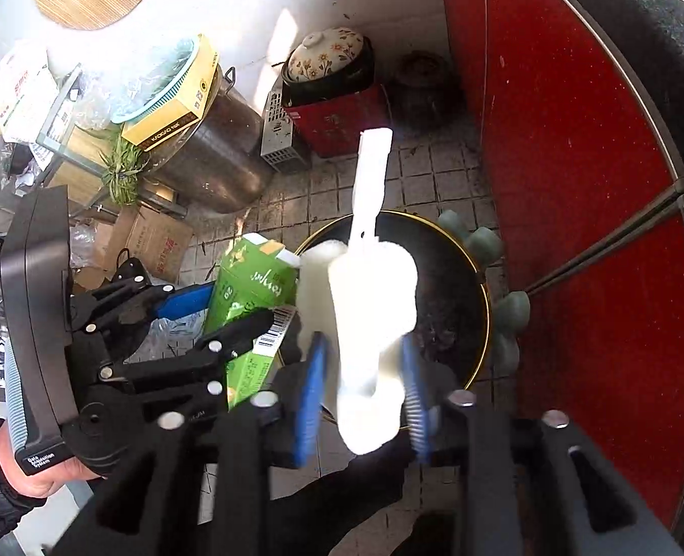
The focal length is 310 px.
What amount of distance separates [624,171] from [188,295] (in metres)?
0.304

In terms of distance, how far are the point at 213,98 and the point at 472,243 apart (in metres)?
0.747

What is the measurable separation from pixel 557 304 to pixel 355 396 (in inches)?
12.76

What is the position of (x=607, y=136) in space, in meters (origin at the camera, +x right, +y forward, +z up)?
(0.186, 0.141, 0.099)

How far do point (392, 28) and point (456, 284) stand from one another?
81.1 cm

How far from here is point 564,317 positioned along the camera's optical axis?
11.40 inches

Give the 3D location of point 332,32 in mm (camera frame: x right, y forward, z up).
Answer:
(-40, 640, 651)

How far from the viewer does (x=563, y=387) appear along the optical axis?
29.2 centimetres

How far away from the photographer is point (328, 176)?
0.971 meters

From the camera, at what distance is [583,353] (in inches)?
9.28

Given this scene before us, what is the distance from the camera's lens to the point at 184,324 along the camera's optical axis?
0.964 metres

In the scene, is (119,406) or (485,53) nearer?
(119,406)

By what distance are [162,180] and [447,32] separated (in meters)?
0.975

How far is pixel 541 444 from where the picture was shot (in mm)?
54

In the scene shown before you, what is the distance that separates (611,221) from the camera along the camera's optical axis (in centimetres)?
16.5

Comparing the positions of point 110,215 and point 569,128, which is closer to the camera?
point 569,128

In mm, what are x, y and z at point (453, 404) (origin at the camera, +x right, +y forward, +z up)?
(28, 72, -33)

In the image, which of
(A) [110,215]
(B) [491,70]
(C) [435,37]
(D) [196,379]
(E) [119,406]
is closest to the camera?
(E) [119,406]

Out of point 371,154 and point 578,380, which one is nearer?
point 371,154

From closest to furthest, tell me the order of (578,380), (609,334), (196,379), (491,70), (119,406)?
(119,406), (196,379), (609,334), (578,380), (491,70)

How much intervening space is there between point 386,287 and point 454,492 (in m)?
0.856

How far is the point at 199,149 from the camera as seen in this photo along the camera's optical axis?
0.742 m

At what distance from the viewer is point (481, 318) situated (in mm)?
300
